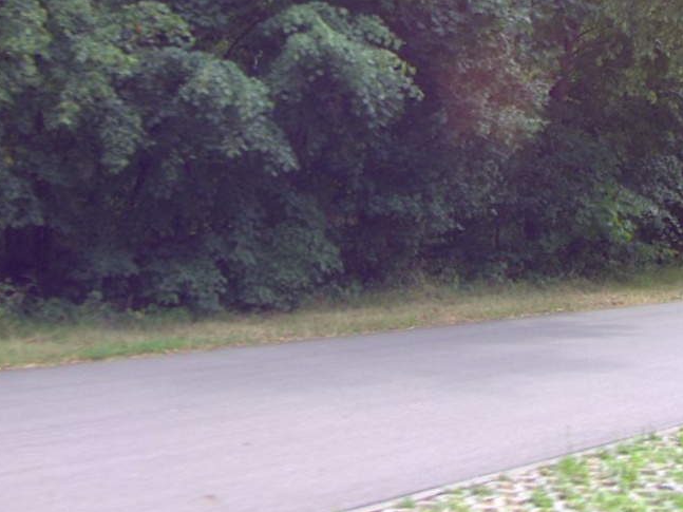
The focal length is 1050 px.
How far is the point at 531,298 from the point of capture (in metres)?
13.9

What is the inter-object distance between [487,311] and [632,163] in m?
7.97

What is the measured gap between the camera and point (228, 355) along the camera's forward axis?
8.70 meters

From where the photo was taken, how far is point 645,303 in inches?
553

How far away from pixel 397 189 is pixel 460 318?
2190 millimetres

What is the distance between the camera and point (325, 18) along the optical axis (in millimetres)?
10452

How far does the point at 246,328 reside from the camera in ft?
33.5

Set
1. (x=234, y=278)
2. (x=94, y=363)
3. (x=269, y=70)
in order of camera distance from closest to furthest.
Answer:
1. (x=94, y=363)
2. (x=269, y=70)
3. (x=234, y=278)

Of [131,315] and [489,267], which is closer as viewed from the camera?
[131,315]

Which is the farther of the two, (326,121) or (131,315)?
(326,121)

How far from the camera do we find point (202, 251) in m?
11.9

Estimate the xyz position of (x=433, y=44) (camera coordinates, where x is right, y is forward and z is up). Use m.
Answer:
(1.04, 12.37, 2.39)

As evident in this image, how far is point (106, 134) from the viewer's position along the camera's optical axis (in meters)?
10.2

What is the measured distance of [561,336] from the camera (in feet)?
35.4

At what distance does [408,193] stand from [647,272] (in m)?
6.62

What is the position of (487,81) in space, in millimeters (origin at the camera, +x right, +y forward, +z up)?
(1898, 14187, 2238)

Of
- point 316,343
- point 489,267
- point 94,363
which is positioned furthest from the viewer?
point 489,267

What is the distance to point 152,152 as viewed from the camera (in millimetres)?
11977

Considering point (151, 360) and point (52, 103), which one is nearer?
point (151, 360)

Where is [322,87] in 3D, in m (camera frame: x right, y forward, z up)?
(-0.22, 11.41, 1.77)

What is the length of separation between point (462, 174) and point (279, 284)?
9.83 ft

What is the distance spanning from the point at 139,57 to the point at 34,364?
404cm

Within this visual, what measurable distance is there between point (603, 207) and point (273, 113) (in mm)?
8780
